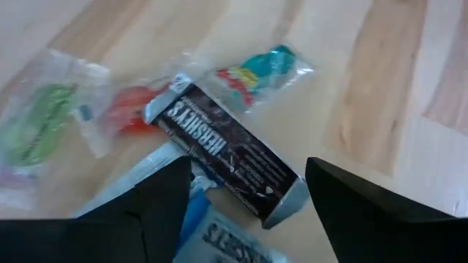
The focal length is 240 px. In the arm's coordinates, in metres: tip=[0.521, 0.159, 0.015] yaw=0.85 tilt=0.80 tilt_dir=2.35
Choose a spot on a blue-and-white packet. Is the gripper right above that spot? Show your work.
Blue-and-white packet: at (219, 237)
Spot straight below the gripper: (256, 170)
Gap right in the image ~ -0.016 m
Gap up in the image ~ -0.029 m
Image right, in the arm's axes = (cos(yaw), sin(yaw)) = (cos(0.85), sin(0.85)) = (0.660, 0.751)
Image up, in the arm's axes = (-sin(yaw), cos(yaw)) = (-0.751, 0.660)
Move = gap right * image right + gap up * image up = -0.016 * (0.660, 0.751) + (-0.029) * (-0.751, 0.660) = (0.011, -0.031) m
New position = tip + move = (0.521, 0.159) + (0.011, -0.031) = (0.532, 0.128) m
Distance to move = sqrt(0.011**2 + (-0.031)**2) = 0.033 m
Lined up (within 0.02 m)? 0.033 >= 0.02, so no
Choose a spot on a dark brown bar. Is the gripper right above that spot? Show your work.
Dark brown bar: at (227, 158)
Spot straight below the gripper: (256, 170)
Gap right in the image ~ -0.013 m
Gap up in the image ~ 0.003 m
Image right, in the arm's axes = (cos(yaw), sin(yaw)) = (cos(0.85), sin(0.85)) = (0.660, 0.751)
Image up, in the arm's axes = (-sin(yaw), cos(yaw)) = (-0.751, 0.660)
Move = gap right * image right + gap up * image up = -0.013 * (0.660, 0.751) + 0.003 * (-0.751, 0.660) = (-0.011, -0.008) m
New position = tip + move = (0.521, 0.159) + (-0.011, -0.008) = (0.510, 0.151) m
Distance to move = sqrt((-0.011)**2 + (-0.008)**2) = 0.014 m
Lined up (within 0.02 m)? 0.014 < 0.02, so yes
